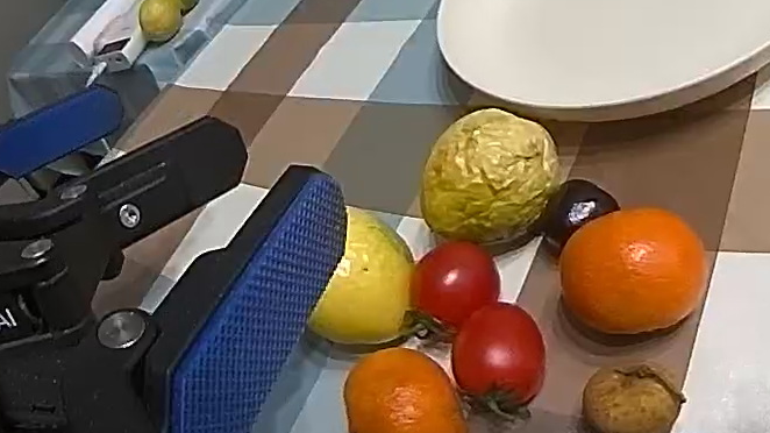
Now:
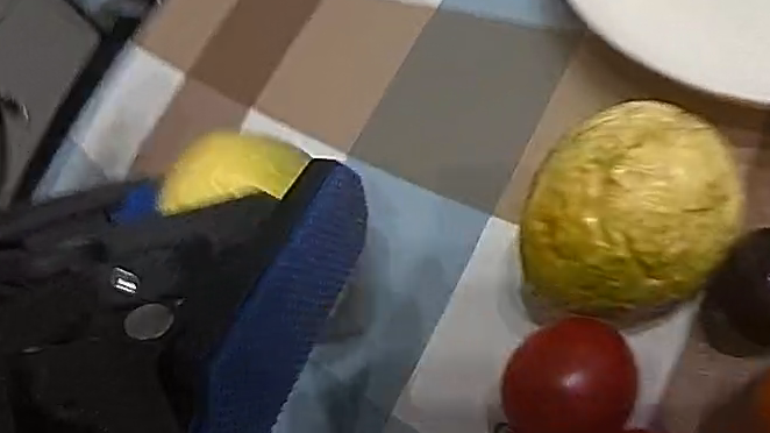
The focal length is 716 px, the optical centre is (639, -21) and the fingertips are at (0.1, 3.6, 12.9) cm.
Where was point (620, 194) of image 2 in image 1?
[476, 145]
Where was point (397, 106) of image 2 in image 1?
[338, 164]
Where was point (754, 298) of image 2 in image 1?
[566, 215]
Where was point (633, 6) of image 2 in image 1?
[499, 77]
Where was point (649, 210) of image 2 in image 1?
[494, 153]
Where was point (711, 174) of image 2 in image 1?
[534, 138]
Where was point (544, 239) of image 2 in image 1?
[434, 181]
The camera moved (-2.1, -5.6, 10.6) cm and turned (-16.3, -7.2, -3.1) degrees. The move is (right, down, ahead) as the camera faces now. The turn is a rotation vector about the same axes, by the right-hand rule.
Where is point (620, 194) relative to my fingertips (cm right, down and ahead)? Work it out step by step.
Same point in image 1: (476, 145)
Lens distortion: small
Corrected for the turn = (476, 145) rotated by (16.3, 7.2, 3.1) degrees = (569, -69)
Disparity in y = -69 - 194 = -263 px
Pixels from centre = -69 - (-21) = -48 px
Depth = (focal length · move down - pixels from centre · move ahead) / disparity = (716 · (-5.6) - (-48) · 10.6) / (-263) = (-4009.6 - (-508.8)) / (-263) = -3500.8 / (-263) = 13.3 cm
Right of the camera = (x - centre x) · depth / focal length = (620 - 639) · 13.3 / 716 = -0.4 cm
Down from the camera = (y - centre y) · depth / focal length = (194 - (-21)) · 13.3 / 716 = 4.0 cm
Offset = (right, down, depth) - fingertips = (-0.4, 4.0, 13.3) - (0.1, 3.6, 12.9) = (-0.5, 0.4, 0.4) cm
Between the fingers? yes
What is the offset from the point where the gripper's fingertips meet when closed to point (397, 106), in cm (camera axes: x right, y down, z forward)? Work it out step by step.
Same point in image 1: (338, 164)
Lens distortion: too large to triangulate
Depth by eye ≈ 23.3 cm
Right of the camera ≈ -8.3 cm
Down from the camera ≈ 4.4 cm
Offset = (right, down, depth) - fingertips = (-8.3, 4.4, 23.3) - (0.1, 3.6, 12.9) = (-8.4, 0.8, 10.4) cm
Between the fingers? no
